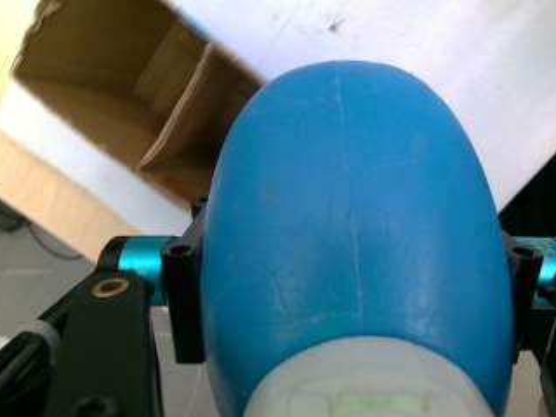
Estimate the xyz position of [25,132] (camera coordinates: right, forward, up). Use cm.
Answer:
(-28.3, 43.7, 8.5)

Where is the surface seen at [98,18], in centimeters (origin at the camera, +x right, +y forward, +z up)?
(-13.7, 29.6, 14.6)

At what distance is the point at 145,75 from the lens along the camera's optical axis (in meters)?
0.399

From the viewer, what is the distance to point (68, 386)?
53mm

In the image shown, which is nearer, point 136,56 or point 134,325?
point 134,325

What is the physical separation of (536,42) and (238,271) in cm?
41.9

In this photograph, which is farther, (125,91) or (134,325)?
(125,91)

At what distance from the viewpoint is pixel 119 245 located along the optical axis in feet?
0.298

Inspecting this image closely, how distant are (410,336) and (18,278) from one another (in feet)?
5.693

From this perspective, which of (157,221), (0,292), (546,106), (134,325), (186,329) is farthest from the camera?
(0,292)

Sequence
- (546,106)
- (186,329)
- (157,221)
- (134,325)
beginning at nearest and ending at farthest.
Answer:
(134,325)
(186,329)
(546,106)
(157,221)

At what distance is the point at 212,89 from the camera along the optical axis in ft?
0.950

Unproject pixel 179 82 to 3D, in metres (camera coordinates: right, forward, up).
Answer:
(-0.101, 0.397, 0.131)

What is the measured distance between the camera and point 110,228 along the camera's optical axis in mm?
459

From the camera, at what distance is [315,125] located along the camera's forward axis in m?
0.077

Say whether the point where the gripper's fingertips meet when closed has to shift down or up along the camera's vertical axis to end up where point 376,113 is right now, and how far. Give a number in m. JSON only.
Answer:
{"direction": "up", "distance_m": 0.027}

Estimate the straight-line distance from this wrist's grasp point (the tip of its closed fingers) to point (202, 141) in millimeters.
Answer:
289

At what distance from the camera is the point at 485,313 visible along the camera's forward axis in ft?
0.211

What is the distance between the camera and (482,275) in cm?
6.6

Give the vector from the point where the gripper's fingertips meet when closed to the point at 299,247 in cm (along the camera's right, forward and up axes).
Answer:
(-1.3, -4.5, 0.1)

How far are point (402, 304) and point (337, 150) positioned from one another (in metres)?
0.031

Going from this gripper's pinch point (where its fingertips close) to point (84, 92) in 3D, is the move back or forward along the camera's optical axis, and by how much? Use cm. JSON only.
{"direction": "forward", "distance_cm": 20.6}

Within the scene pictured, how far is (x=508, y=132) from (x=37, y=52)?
0.418 m

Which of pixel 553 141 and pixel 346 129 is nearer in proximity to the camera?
pixel 346 129

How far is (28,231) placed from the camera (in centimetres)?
141.0
